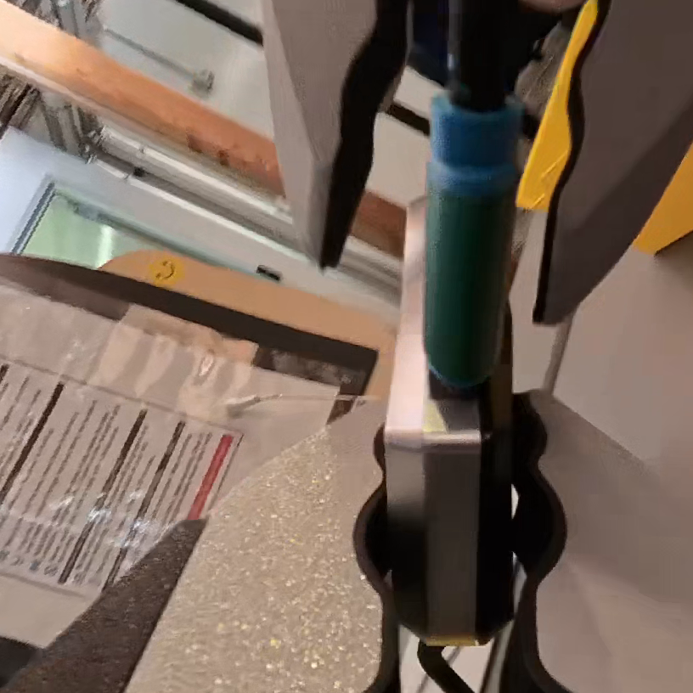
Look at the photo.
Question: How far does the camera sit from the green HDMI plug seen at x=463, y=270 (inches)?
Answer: I'd estimate 3.3 in.

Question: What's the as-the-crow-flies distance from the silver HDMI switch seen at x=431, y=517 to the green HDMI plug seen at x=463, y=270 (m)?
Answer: It's about 0.032 m.

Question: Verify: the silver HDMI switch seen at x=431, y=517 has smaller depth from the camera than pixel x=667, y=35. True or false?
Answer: true

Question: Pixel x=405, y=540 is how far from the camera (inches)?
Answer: It's 3.6 in away.

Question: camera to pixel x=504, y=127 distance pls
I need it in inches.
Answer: 3.0 in.

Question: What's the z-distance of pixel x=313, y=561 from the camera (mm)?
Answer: It's about 86 mm away.

